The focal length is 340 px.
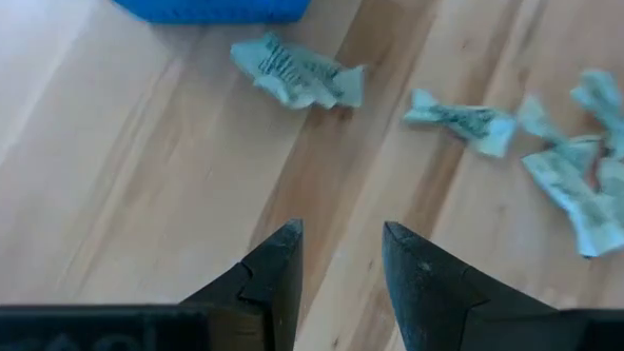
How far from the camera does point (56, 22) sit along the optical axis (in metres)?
0.192

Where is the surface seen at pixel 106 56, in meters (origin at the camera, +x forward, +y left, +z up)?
(0.190, 0.114, 0.066)

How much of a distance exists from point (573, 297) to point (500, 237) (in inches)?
2.03

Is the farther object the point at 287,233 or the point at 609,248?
the point at 609,248

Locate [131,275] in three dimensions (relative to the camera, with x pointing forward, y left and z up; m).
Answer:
(0.175, 0.093, -0.052)

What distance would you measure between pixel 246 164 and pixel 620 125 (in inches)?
8.36

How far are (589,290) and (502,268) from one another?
0.051m

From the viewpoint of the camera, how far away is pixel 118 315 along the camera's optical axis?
1.41 inches

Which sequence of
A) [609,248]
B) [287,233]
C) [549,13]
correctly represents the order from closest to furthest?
[287,233], [609,248], [549,13]

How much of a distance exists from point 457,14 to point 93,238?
0.240 metres

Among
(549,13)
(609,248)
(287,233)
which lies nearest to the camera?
(287,233)

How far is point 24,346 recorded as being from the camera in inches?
1.47

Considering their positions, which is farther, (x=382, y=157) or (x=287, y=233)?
(x=382, y=157)

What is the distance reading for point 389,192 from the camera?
0.610 ft

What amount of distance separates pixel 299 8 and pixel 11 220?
18.6 centimetres

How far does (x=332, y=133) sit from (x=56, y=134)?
0.149 m

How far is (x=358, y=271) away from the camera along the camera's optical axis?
18.0 centimetres

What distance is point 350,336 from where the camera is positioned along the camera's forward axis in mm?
175

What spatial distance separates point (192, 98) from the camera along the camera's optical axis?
0.620 feet

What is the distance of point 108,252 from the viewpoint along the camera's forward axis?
176 millimetres

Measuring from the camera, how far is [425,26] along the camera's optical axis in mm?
200

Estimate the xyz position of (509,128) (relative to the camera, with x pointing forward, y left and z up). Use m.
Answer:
(0.181, -0.106, 0.025)
